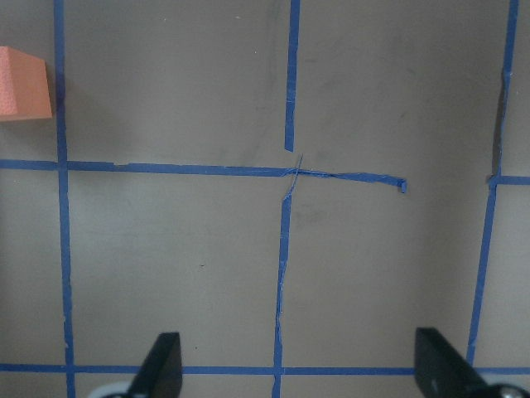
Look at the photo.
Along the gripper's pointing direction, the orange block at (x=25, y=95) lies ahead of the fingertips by 211 mm.
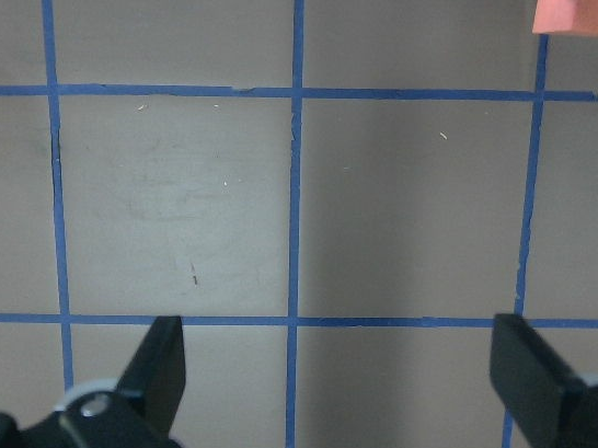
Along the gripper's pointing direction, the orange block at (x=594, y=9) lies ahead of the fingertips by 267 mm.
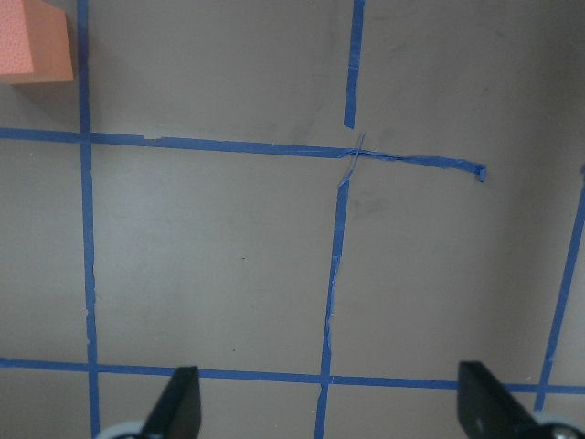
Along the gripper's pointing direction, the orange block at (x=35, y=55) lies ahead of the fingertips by 180 mm.
